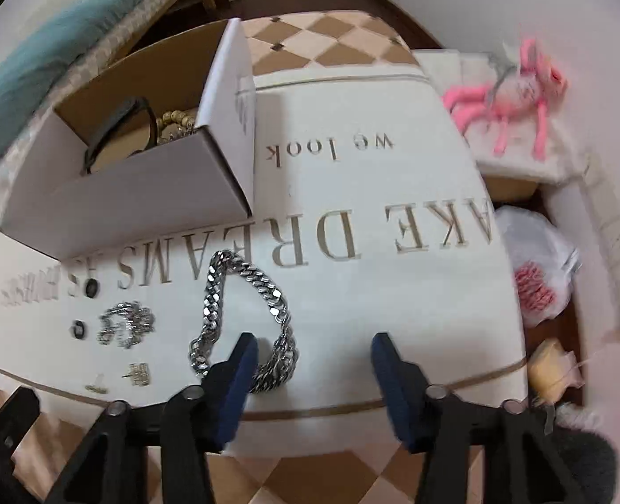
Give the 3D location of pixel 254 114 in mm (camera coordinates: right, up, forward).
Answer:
(-39, 97, 174)

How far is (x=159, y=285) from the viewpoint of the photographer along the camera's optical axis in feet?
0.46

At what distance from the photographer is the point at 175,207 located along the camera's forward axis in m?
0.13

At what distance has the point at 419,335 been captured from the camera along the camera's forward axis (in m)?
0.12

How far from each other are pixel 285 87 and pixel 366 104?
0.213 ft

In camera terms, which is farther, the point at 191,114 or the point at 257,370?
the point at 191,114

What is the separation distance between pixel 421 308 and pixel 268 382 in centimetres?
8.4

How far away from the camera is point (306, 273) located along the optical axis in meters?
0.14

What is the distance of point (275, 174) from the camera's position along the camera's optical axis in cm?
15.8

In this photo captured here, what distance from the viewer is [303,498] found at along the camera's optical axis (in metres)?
0.10

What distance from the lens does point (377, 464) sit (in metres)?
0.10

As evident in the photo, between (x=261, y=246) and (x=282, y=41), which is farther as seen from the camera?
(x=282, y=41)

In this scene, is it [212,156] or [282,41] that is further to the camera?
[282,41]

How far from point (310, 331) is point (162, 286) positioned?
0.287ft

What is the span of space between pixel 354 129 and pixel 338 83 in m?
0.06

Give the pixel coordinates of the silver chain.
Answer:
(245,314)

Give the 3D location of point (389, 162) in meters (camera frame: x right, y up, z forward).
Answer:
(0.049, 0.055, 0.157)

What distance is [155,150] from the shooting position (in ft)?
0.28
